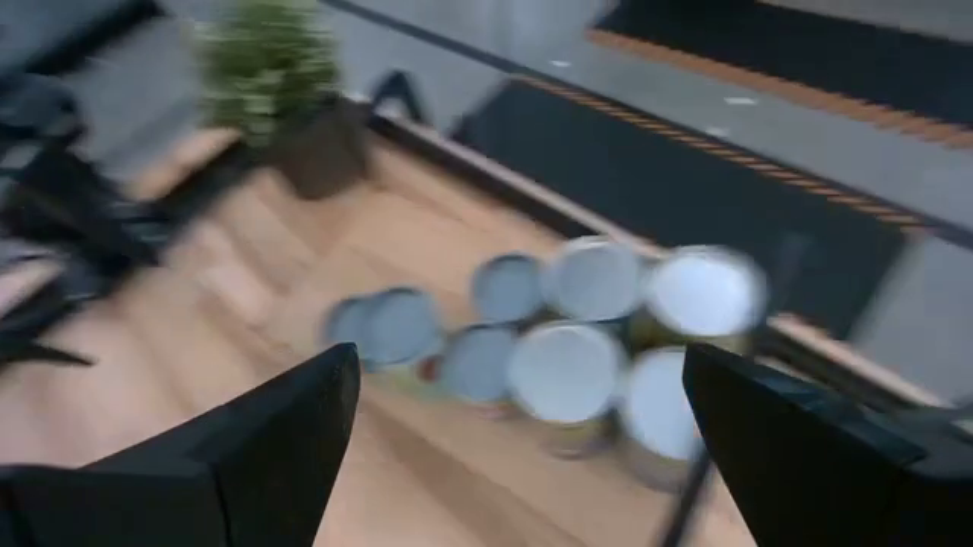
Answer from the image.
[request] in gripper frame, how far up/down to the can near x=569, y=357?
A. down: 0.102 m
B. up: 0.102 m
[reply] A.
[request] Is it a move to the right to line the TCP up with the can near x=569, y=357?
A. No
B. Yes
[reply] B.
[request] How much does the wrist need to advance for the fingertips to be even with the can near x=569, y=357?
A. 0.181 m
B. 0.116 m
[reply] A.
